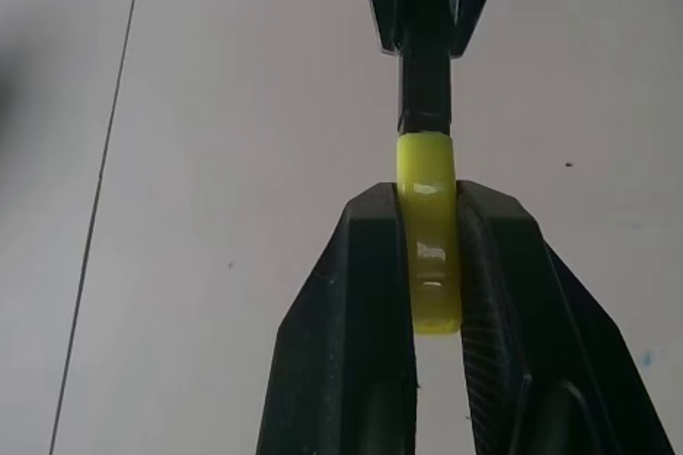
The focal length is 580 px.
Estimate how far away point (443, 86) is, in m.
0.10
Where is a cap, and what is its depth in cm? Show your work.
Pixel: (430, 229)
Opposite edges: (423, 133), (433, 336)
Size in the image = sqrt((433 - 423)^2 + (336 - 133)^2) = 203 px
True size ≈ 3.4 cm
Depth = focal length * true size / size in the image = 580 * 3.4 / 203 = 9.7 cm
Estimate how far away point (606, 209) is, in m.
0.18
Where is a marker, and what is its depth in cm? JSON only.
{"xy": [424, 82], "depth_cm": 10.4}
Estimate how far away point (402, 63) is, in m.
0.11
